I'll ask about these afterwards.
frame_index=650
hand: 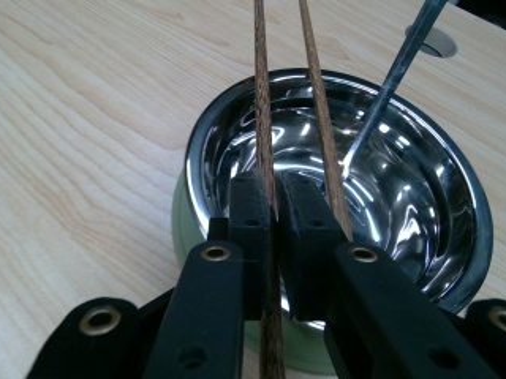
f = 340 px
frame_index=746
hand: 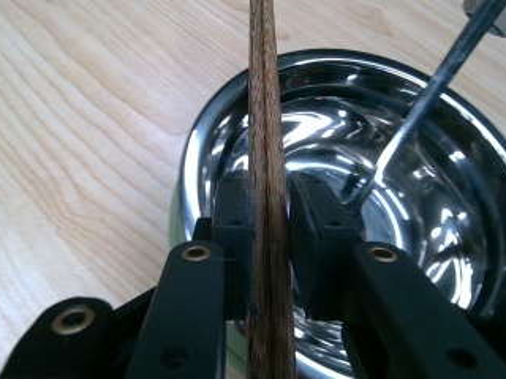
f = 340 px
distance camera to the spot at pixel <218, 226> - 75 mm
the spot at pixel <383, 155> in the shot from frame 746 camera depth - 158 mm
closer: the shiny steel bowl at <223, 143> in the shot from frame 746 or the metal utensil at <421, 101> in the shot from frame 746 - the shiny steel bowl
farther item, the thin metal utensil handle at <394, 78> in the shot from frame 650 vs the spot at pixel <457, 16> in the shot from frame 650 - the spot at pixel <457, 16> in the shot from frame 650
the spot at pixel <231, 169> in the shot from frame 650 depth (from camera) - 173 mm
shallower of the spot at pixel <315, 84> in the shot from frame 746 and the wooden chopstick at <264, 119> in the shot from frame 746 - the wooden chopstick at <264, 119> in the shot from frame 746
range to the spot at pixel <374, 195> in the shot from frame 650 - 190 mm
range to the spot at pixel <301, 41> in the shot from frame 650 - 289 mm
